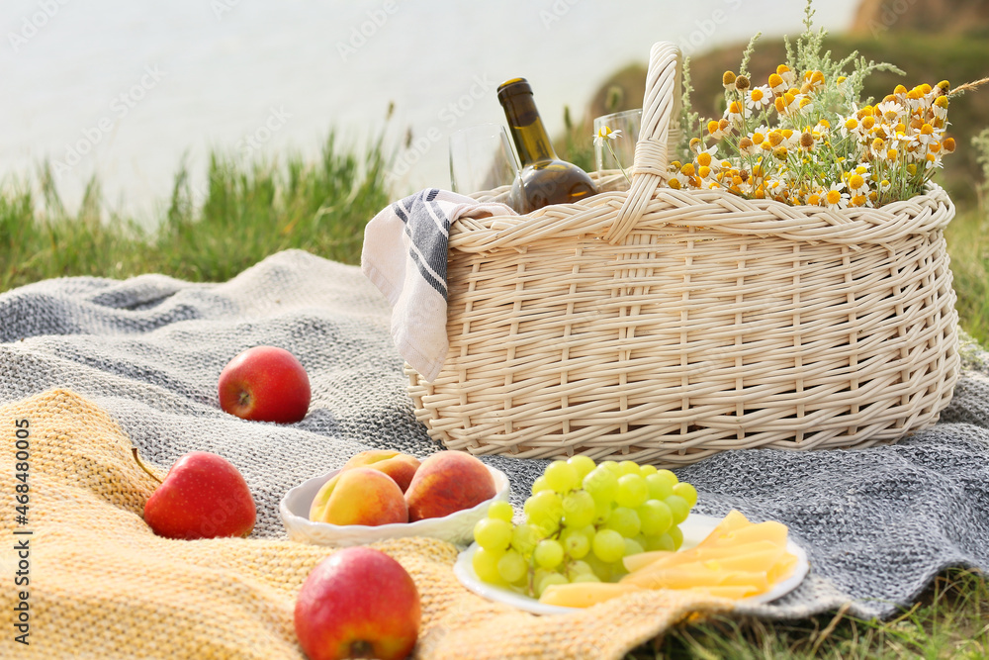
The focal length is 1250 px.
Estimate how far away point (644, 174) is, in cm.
101.8
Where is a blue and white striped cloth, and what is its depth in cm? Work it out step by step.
Location: (418, 269)
Opposite edges: (410, 364), (426, 190)
Size in the image = sqrt((426 - 410)**2 + (364 - 190)**2) = 175 px
Physical size ~ 15.6 cm
Distance = focal length * physical size / size in the image = 1250 * 15.6 / 175 = 111.4 cm
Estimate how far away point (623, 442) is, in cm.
105.8
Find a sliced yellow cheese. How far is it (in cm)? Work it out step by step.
Location: (696, 578)
Opposite edges: (623, 578), (767, 578)
Size in the image = 767 - 623 = 144 px
Physical size ~ 9.0 cm
Distance = focal length * physical size / size in the image = 1250 * 9.0 / 144 = 78.1 cm
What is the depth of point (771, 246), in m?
1.025
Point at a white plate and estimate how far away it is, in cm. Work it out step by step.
Location: (690, 540)
Opposite edges: (465, 585), (806, 558)
Size in the image = sqrt((806 - 465)**2 + (585 - 558)**2) = 342 px
Physical size ~ 22.4 cm
Distance = focal length * physical size / size in the image = 1250 * 22.4 / 342 = 81.9 cm
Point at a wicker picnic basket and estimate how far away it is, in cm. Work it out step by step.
Location: (691, 320)
Opposite edges: (406, 367), (952, 308)
Size in the image = sqrt((952 - 406)**2 + (367 - 308)**2) = 549 px
Physical size ~ 45.9 cm
Distance = focal length * physical size / size in the image = 1250 * 45.9 / 549 = 104.5 cm
